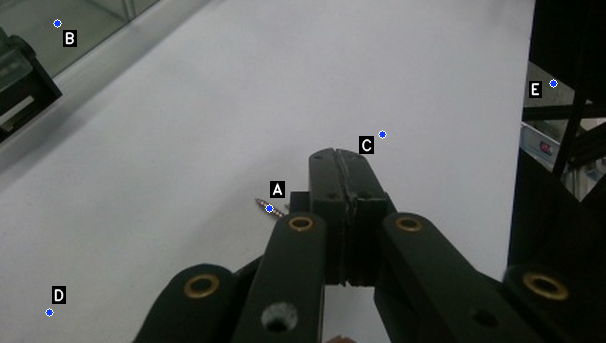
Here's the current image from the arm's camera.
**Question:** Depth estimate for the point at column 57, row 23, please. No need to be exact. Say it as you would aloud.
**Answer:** Ten centimetres

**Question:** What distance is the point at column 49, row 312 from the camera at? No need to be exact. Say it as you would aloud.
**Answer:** Nine centimetres

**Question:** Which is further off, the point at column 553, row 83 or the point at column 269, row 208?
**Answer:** The point at column 553, row 83

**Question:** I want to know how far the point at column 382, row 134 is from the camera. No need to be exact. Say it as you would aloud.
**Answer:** Fifteen centimetres

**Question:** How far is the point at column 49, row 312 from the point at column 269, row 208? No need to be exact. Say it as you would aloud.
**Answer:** Seven centimetres

